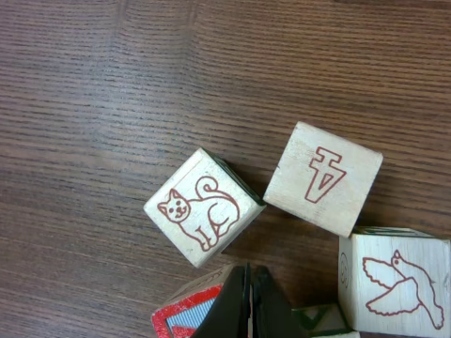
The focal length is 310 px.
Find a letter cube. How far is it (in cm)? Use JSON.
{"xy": [322, 178], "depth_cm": 9.9}
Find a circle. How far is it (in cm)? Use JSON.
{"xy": [344, 269], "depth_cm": 10.9}
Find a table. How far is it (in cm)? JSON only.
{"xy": [66, 113], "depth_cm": 14.7}
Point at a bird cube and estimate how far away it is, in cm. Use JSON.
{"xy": [395, 277], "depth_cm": 9.4}
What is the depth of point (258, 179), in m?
0.132
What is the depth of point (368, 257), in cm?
9.6
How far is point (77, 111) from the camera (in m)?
0.147
